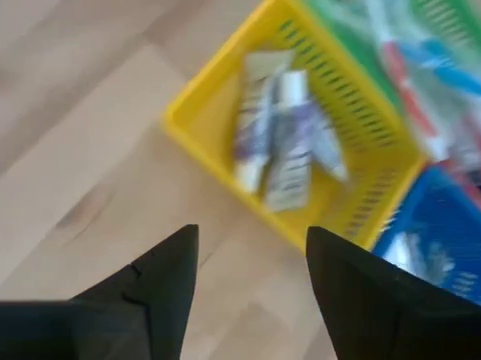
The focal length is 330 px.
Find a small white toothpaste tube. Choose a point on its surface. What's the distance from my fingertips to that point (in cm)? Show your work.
Where the fingertips would meet: at (259, 238), depth ≈ 10.9 cm
Small white toothpaste tube: at (288, 181), depth ≈ 23.3 cm
Forward = object depth - fingertip depth = 23.3 - 10.9 = 12.4 cm
Right of the fingertips ≈ 3.2 cm
Down from the fingertips ≈ -2.0 cm
Distance = √(forward² + right² + down²) = √(12.4² + 3.2² + (-2.0)²) = 13.0 cm
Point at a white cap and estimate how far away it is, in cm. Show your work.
Location: (293, 98)
Edges: (293, 71), (293, 106)
Span in the image = 106 - 71 = 35 px
Real span ≈ 2.3 cm
Distance from the camera = focal length × real span / span in the image = 330 × 2.3 / 35 = 21.7 cm
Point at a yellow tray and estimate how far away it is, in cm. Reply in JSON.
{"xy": [350, 209], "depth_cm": 24.1}
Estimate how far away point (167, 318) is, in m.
0.069
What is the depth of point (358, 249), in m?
0.086
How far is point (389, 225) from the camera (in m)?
0.222
